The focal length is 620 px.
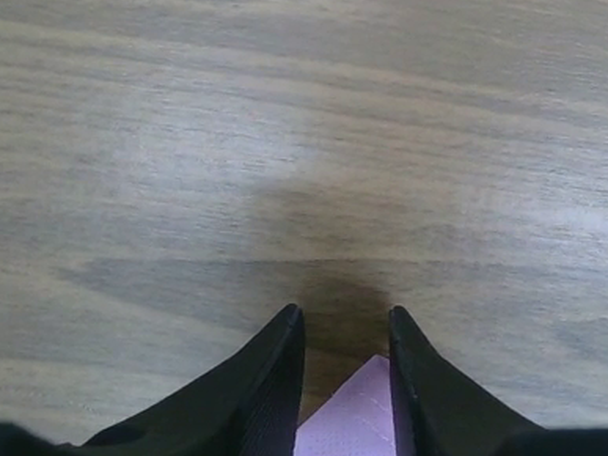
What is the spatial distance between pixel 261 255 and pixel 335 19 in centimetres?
5.8

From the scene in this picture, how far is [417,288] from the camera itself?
0.15 metres

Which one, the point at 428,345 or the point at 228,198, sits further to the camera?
the point at 228,198

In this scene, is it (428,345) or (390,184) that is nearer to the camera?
(428,345)

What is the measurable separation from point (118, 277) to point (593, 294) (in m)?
0.12

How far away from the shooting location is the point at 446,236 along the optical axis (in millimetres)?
148

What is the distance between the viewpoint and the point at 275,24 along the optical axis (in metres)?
0.14

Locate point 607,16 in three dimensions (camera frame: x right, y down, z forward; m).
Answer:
(0.071, -0.050, 0.138)

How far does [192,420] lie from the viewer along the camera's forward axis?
82mm

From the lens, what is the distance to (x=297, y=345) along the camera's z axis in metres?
0.14

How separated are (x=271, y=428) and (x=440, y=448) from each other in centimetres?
4.3

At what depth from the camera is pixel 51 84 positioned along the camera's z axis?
0.15 meters

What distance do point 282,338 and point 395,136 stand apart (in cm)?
5.7

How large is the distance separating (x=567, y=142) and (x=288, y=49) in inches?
2.76

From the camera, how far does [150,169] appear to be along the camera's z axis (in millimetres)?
151

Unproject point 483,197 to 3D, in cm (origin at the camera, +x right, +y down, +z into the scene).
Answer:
(4.4, -0.7, 14.6)

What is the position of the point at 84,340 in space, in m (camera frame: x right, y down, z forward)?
(-0.054, 0.028, 0.159)

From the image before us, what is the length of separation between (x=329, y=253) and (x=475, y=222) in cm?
3.7

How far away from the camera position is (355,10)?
142 mm

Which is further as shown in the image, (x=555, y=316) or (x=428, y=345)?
(x=555, y=316)

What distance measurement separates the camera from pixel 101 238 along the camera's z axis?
0.506 ft
